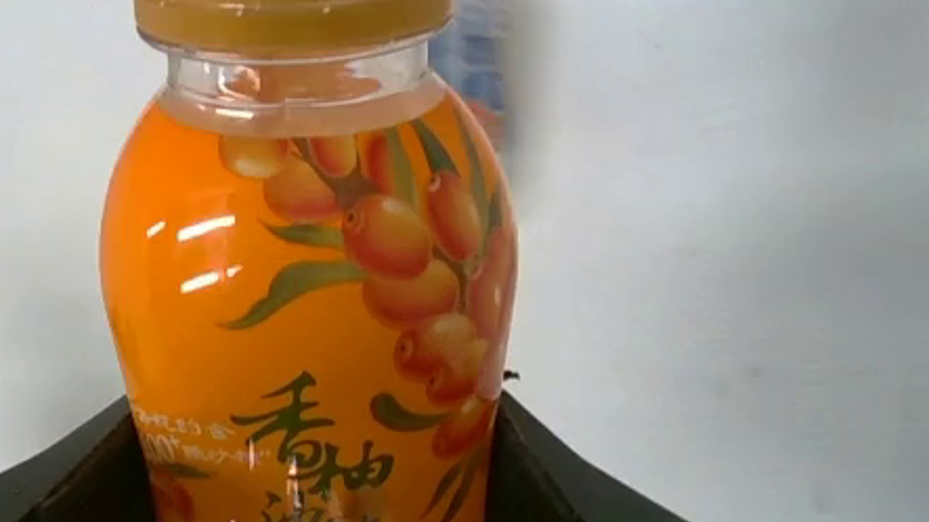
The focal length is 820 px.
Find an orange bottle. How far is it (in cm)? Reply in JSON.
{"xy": [307, 246], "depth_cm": 9.0}
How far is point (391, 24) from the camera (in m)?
0.087
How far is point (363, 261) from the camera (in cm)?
9.1
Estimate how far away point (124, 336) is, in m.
0.105
